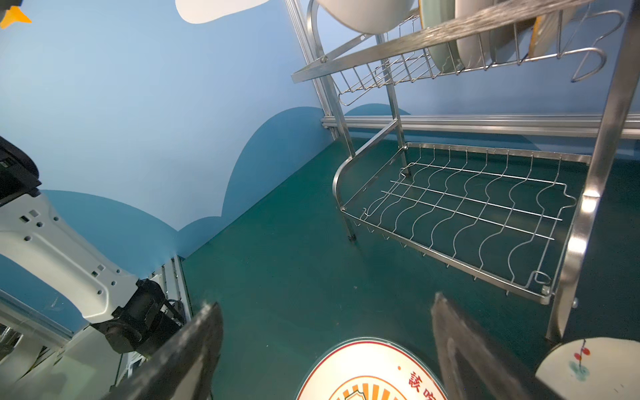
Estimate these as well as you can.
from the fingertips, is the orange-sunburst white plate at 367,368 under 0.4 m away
yes
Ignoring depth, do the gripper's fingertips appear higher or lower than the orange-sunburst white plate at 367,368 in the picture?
higher
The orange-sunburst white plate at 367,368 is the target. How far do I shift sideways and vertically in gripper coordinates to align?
right by 0.061 m; down by 0.244 m
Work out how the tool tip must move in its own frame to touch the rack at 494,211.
right by 0.309 m; down by 0.128 m; forward by 0.280 m
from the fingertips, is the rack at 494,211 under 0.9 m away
yes
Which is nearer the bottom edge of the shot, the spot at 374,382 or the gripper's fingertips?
the spot at 374,382
